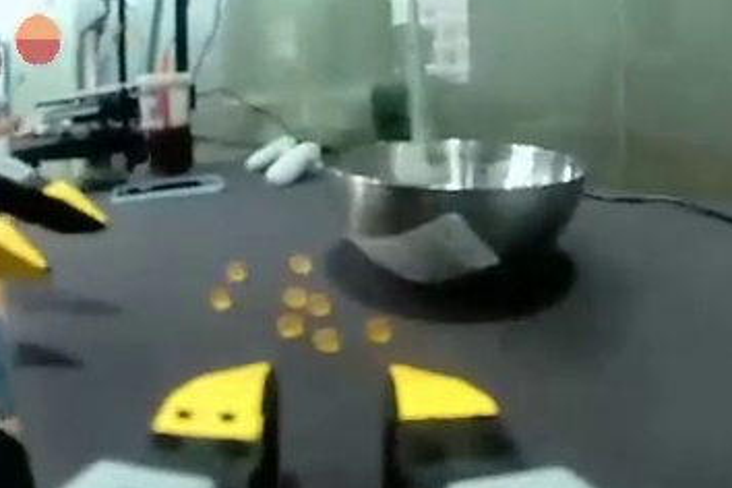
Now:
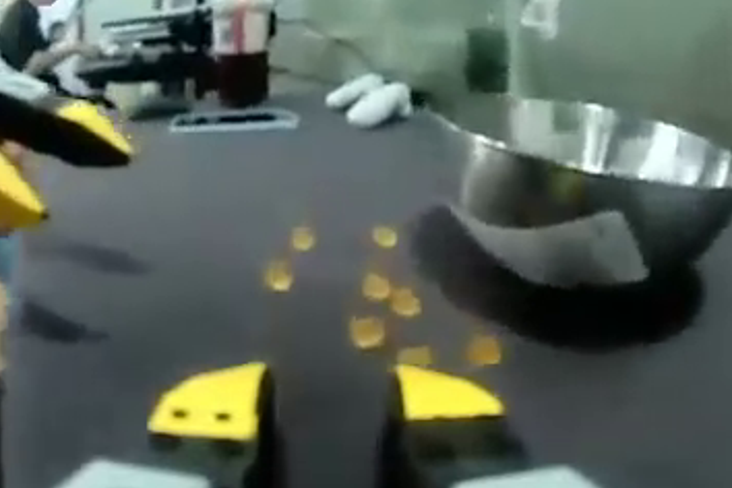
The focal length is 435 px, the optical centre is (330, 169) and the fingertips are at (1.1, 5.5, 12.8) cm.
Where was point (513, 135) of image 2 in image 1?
[391, 172]
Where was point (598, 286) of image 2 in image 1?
[459, 275]
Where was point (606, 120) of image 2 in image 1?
[467, 150]
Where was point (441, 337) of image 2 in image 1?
[347, 326]
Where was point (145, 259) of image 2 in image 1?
[112, 302]
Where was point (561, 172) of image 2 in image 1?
[424, 194]
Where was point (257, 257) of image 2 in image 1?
[202, 289]
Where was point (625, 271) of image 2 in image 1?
[474, 260]
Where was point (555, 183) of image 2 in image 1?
[422, 203]
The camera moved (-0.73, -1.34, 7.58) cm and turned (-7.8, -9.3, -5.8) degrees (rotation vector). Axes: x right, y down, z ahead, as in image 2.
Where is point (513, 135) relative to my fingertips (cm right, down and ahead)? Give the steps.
Match in image 1: (391, 172)
Lens distortion: too large to triangulate
Estimated depth ≈ 28.7 cm
Right of the camera ≈ 12.9 cm
Down from the camera ≈ -2.4 cm
Offset = (right, down, depth) - fingertips = (12.9, -2.4, 28.7) - (1.1, 5.5, 12.8) = (11.8, -7.9, 15.9) cm
Would the fingertips close on that exact spot? no
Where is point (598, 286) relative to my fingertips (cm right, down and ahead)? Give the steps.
Match in image 1: (459, 275)
Lens distortion: too large to triangulate
Estimated depth ≈ 17.3 cm
Right of the camera ≈ 12.7 cm
Down from the camera ≈ 5.5 cm
Offset = (right, down, depth) - fingertips = (12.7, 5.5, 17.3) - (1.1, 5.5, 12.8) = (11.6, 0.0, 4.5) cm
Would the fingertips close on that exact spot? no
